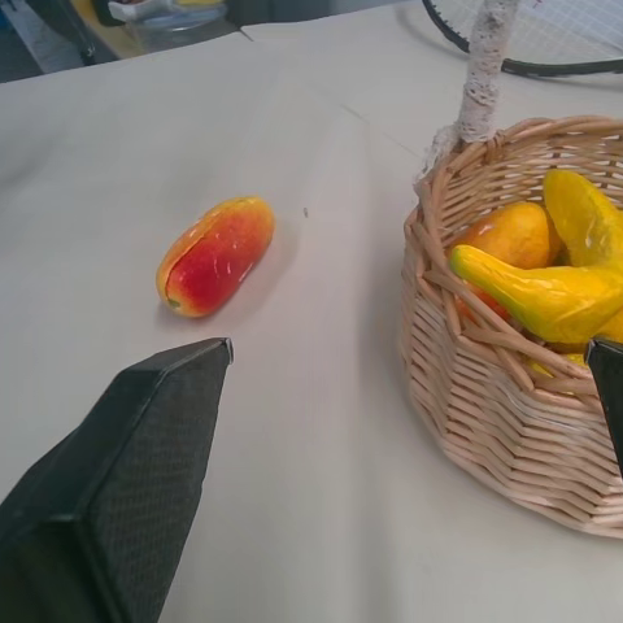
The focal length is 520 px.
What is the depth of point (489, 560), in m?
0.22
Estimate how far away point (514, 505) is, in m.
0.23
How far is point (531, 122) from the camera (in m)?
0.28
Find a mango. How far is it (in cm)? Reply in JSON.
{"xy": [208, 262], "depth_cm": 29.6}
